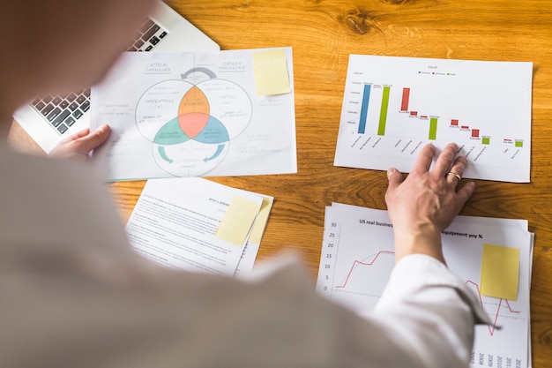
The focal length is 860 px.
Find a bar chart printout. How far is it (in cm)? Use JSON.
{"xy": [436, 115], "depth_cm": 132.8}
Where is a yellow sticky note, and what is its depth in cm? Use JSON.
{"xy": [500, 272], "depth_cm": 122.7}
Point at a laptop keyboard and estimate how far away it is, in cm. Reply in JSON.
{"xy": [80, 99], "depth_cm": 142.5}
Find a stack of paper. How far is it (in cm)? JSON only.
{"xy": [198, 225], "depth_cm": 131.6}
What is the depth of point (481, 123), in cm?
131.3
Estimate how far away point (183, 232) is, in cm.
131.5
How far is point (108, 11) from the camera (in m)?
0.834
